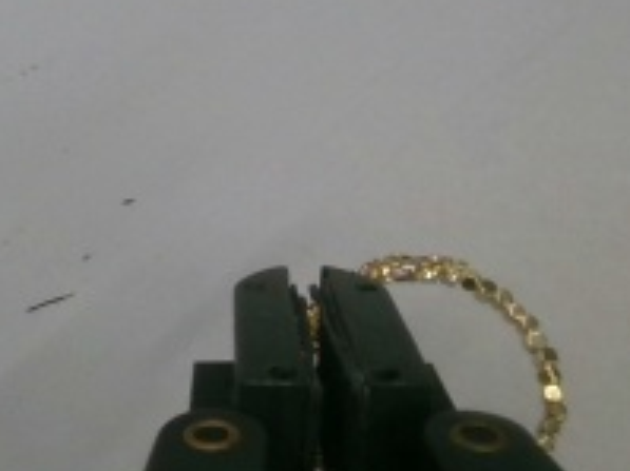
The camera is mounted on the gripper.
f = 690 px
Give me the depth of the surface at column 204, row 352. Measure in millimeters.
The depth at the surface at column 204, row 352 is 148 mm.

Give me the depth of the surface at column 210, row 456. Measure in millimeters.
The depth at the surface at column 210, row 456 is 67 mm.

Give me the depth of the surface at column 441, row 346. Measure in millimeters.
The depth at the surface at column 441, row 346 is 155 mm.

Give me the depth of the surface at column 270, row 99. Measure in millimeters.
The depth at the surface at column 270, row 99 is 189 mm.

